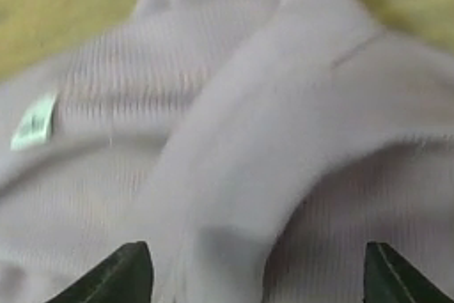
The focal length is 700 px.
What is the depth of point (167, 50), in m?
0.183
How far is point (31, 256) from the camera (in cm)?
20.5
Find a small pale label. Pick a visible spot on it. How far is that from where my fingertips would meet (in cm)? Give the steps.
Where the fingertips would meet: pixel (254, 262), depth ≈ 14.9 cm
Small pale label: pixel (34, 121), depth ≈ 19.6 cm
Ahead = object depth - fingertip depth = 19.6 - 14.9 = 4.7 cm
Right of the fingertips ≈ -6.4 cm
Down from the fingertips ≈ -3.3 cm
Distance = √(ahead² + right² + down²) = √(4.7² + (-6.4)² + (-3.3)²) = 8.6 cm
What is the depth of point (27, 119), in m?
0.198
